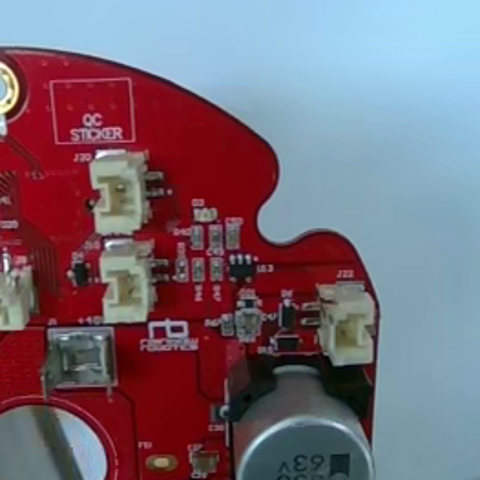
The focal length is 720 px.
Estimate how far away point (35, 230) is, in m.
0.100
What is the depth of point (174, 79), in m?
0.156
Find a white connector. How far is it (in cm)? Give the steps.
Location: (119, 181)
Opposite edges: (116, 151), (122, 235)
Apparent size = √((122 - 116)² + (235 - 151)²) = 84 px
Physical size ≈ 1.1 cm
Depth = focal length × physical size / apparent size = 720 × 1.1 / 84 = 9.4 cm
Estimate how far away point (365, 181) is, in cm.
16.7
